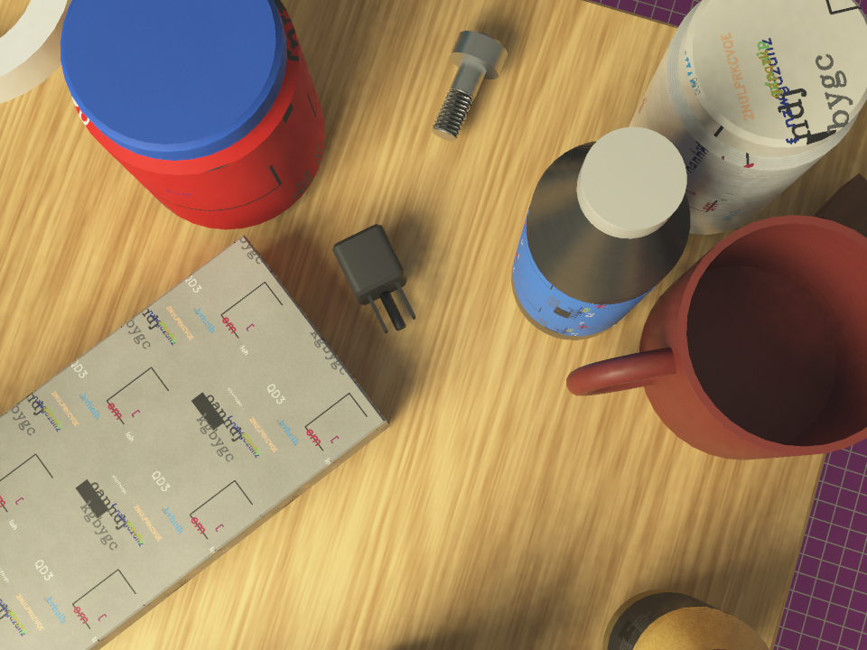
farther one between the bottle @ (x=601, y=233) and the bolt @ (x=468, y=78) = the bolt
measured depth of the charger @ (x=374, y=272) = 47 cm
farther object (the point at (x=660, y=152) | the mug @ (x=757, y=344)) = the mug @ (x=757, y=344)
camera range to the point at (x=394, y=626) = 48 cm
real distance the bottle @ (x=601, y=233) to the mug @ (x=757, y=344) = 17 cm
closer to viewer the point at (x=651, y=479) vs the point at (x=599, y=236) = the point at (x=599, y=236)
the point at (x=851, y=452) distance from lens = 125 cm
